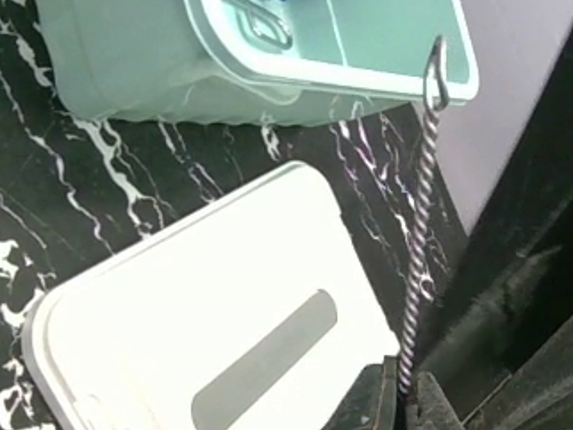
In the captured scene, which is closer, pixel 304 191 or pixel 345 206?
pixel 304 191

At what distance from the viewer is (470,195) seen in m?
0.822

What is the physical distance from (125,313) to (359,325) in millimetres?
220

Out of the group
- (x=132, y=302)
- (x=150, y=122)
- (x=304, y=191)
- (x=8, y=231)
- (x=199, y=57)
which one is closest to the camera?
(x=199, y=57)

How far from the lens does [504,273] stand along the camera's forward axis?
0.155 metres

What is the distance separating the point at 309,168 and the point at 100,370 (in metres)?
0.250

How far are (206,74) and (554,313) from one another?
254mm

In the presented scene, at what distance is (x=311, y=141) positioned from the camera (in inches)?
25.47

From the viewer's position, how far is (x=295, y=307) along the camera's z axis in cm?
55.5

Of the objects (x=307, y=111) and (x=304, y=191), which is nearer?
(x=307, y=111)

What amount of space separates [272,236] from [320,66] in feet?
0.554

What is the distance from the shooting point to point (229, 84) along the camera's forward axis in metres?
0.405

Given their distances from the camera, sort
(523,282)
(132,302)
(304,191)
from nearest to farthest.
1. (523,282)
2. (132,302)
3. (304,191)

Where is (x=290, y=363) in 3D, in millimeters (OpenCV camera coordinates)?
(4, 103, 535)

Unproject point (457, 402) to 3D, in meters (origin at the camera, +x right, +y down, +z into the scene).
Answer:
(0.037, 0.040, 0.160)

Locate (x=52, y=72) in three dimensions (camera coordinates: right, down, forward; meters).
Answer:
(-0.130, -0.080, 0.472)

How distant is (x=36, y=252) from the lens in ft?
1.416

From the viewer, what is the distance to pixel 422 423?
10.3 cm

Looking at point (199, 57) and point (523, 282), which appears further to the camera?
point (199, 57)

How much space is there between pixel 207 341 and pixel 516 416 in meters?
0.356

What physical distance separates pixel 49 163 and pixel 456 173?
0.483 m

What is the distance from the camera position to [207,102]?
461mm

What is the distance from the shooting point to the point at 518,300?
15.8cm
